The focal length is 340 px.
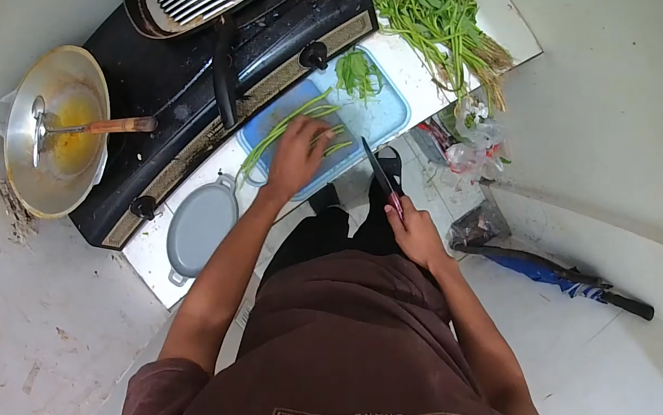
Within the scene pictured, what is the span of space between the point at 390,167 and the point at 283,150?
0.933 meters

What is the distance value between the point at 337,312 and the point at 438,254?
248 mm

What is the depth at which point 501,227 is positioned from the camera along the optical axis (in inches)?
61.05

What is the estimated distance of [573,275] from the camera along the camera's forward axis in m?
0.855

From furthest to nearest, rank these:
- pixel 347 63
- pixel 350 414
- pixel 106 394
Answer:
pixel 347 63, pixel 106 394, pixel 350 414

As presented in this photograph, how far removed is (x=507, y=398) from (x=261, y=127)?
0.606 meters

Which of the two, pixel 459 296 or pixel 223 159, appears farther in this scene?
pixel 223 159

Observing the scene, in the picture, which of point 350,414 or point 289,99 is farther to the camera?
point 289,99

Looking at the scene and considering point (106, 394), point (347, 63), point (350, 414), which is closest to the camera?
point (350, 414)

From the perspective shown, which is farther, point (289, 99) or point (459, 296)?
point (289, 99)

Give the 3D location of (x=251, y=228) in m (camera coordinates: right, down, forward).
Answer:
(-0.116, 0.028, 0.479)

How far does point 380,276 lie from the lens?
0.475 meters

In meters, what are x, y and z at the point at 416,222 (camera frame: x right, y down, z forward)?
(0.144, 0.023, 0.560)

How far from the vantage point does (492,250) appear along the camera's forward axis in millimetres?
1285

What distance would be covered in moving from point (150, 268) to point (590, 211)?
46.66 inches

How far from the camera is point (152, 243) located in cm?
68.9

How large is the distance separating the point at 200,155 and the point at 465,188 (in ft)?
4.244

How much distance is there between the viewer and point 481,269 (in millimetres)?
1378

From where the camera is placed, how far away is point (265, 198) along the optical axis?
20.74 inches

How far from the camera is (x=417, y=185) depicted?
150.9cm

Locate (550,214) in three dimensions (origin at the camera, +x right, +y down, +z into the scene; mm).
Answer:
(756, -3, 995)

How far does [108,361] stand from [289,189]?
0.448m

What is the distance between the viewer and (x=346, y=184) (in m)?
1.504
